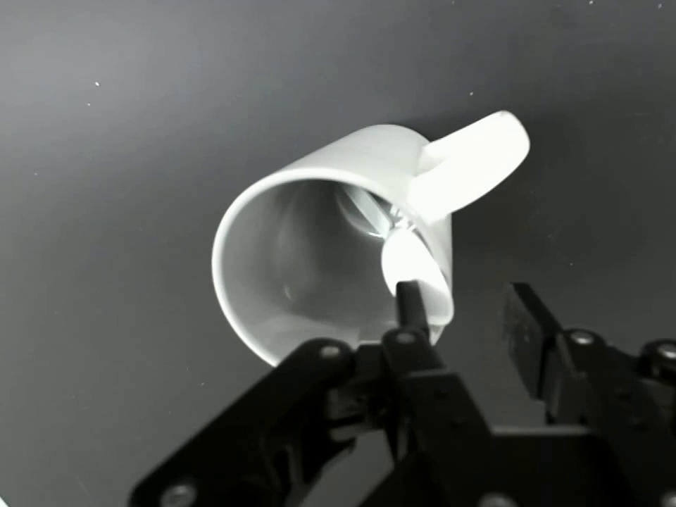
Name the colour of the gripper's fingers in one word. Black
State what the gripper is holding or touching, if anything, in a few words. Nothing firmly held; fingers around a mug's side
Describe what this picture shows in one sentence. A white mug sits on a dark surface with its opening towards the camera, while the black fingers of a gripper reach in around its side.
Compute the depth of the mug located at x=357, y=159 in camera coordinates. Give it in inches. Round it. The mug located at x=357, y=159 lies at roughly 7 in from the camera.
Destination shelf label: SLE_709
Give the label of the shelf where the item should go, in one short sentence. The item should go to the shelf labelled SLE_709.
